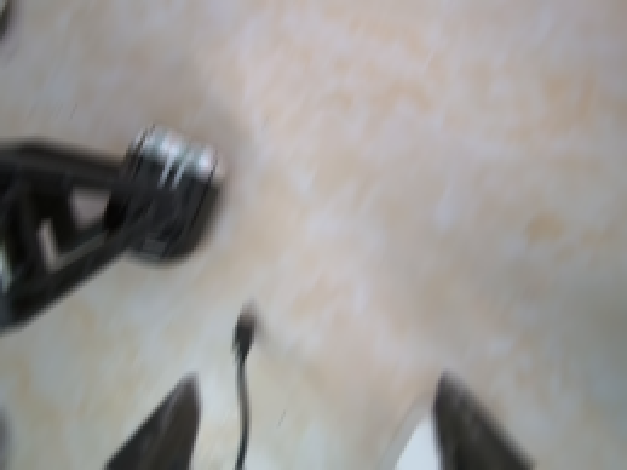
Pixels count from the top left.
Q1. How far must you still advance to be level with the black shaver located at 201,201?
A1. about 114mm

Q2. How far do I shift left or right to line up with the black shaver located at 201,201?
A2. left: 67mm

